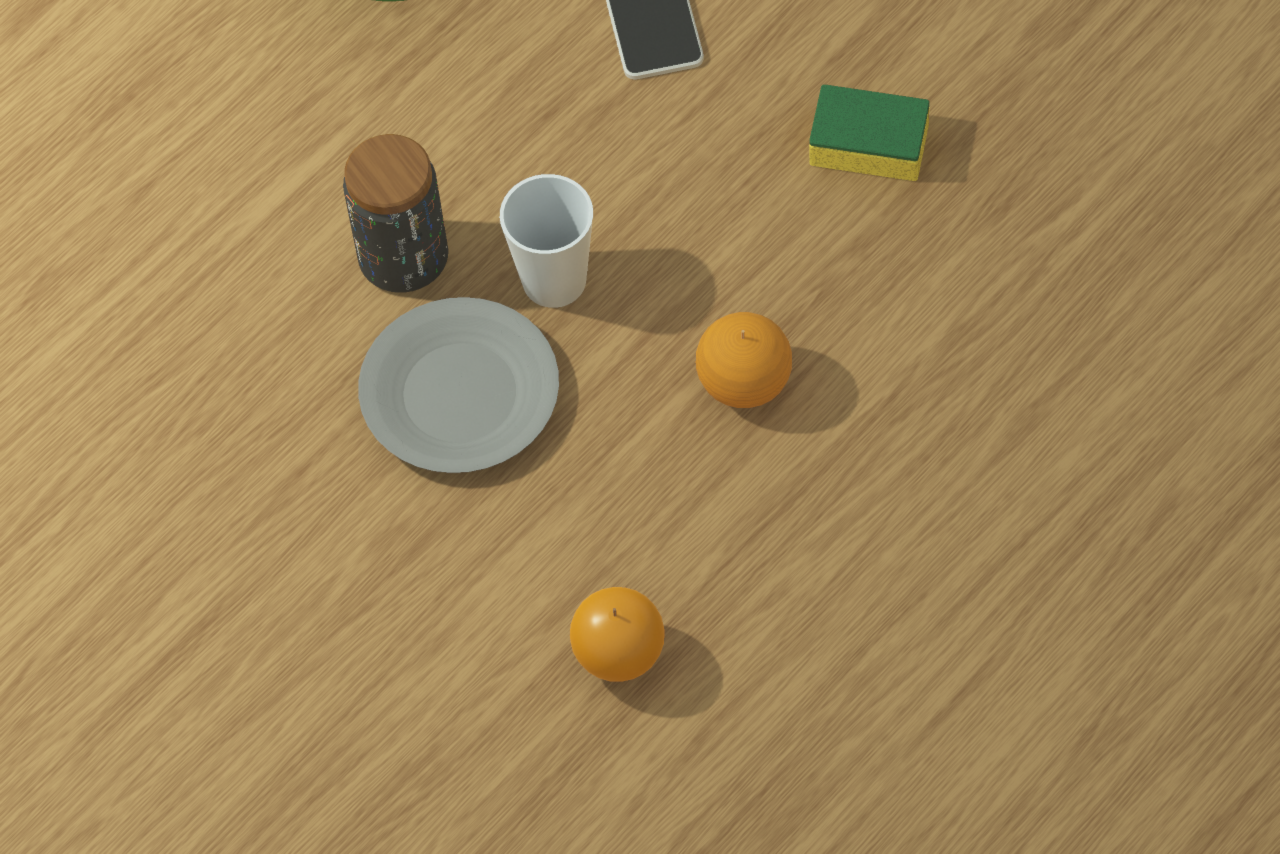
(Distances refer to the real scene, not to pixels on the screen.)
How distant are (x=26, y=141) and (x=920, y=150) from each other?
0.76 metres

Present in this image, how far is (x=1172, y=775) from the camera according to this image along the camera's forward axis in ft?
9.72

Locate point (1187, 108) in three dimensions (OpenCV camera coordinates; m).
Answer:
(0.461, -0.268, 3.256)

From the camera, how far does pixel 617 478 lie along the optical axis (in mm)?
3108

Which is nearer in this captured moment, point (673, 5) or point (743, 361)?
point (743, 361)

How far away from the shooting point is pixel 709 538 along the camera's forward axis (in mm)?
3079

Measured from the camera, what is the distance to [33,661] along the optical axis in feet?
10.01

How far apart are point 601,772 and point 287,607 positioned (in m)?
0.29

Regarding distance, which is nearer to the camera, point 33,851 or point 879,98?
point 33,851

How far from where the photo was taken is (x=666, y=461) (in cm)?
311.4

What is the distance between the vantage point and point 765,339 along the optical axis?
10.122 feet

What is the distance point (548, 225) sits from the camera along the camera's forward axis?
3178 millimetres

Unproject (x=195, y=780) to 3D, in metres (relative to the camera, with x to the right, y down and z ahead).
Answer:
(-0.345, 0.274, 2.996)

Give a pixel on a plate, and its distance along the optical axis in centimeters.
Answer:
[458,385], 315.2 centimeters

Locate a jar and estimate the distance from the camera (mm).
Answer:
(395, 213), 3093 mm

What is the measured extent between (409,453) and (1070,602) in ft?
1.78

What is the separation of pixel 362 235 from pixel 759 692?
19.58 inches

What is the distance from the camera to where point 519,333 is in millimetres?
3161
